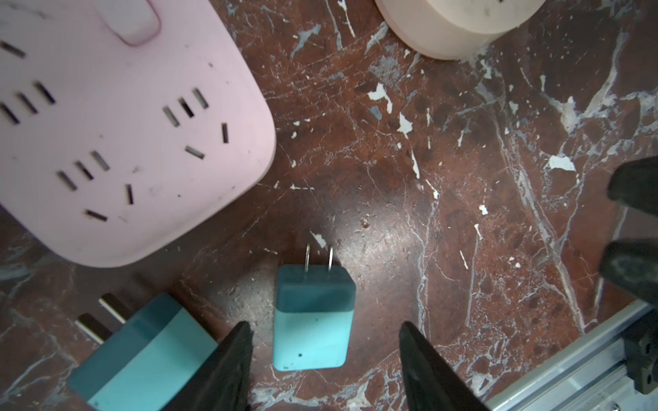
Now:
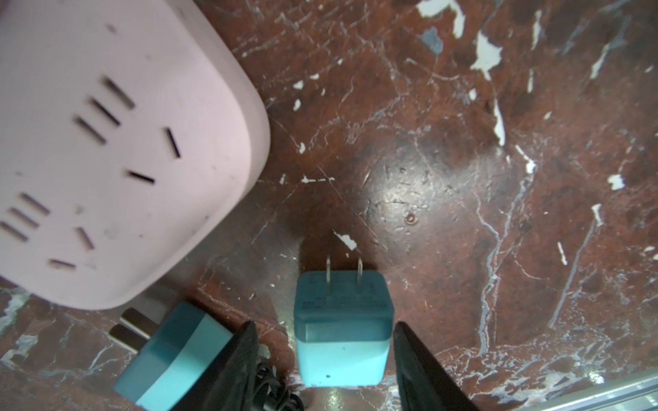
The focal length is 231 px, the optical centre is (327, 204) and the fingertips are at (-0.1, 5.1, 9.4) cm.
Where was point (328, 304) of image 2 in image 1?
[306, 280]
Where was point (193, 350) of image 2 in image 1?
[173, 331]
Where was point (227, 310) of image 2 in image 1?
[203, 306]
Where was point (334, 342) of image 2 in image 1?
[309, 313]
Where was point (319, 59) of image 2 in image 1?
[311, 110]
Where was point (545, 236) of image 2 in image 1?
[451, 245]
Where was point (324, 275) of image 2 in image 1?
[300, 266]
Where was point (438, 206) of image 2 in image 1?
[383, 216]
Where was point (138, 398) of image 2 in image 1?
[94, 393]
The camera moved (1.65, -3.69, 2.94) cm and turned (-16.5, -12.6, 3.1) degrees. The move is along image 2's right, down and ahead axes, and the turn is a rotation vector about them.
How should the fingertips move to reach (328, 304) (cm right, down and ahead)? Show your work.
Same point in image 1: (306, 280)
Lens distortion: small
Corrected for the turn = (306, 280) rotated by (16.5, 12.6, -3.1) degrees = (359, 211)
Disparity in y = 211 - 304 = -93 px
Pixels from centre = 211 - 204 = 7 px
Depth = (focal length × move down - pixels from centre × move ahead) / disparity = (231 × (-3.69) - 7 × 2.94) / (-93) = (-852.39 - 20.58) / (-93) = -872.97 / (-93) = 9.4 cm
Right of the camera ≈ 0.0 cm
Down from the camera ≈ 3.8 cm
Offset = (right, down, depth) - fingertips = (0.0, 3.8, 9.4) - (-0.1, 5.1, 9.4) = (0.1, -1.3, 0.0) cm
Between the fingers? maybe
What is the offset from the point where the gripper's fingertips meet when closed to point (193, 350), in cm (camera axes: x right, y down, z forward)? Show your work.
Same point in image 1: (173, 331)
Lens distortion: small
Corrected for the turn = (173, 331) rotated by (16.5, 12.6, -3.1) degrees = (253, 251)
Disparity in y = 251 - 350 = -99 px
Pixels from centre = 251 - 204 = 47 px
Depth = (focal length × move down - pixels from centre × move ahead) / disparity = (231 × (-3.69) - 47 × 2.94) / (-99) = (-852.39 - 138.18) / (-99) = -990.57 / (-99) = 10.0 cm
Right of the camera ≈ -5.8 cm
Down from the camera ≈ 5.9 cm
Offset = (right, down, depth) - fingertips = (-5.8, 5.9, 10.0) - (-0.1, 5.1, 9.4) = (-5.7, 0.8, 0.6) cm
Between the fingers? no
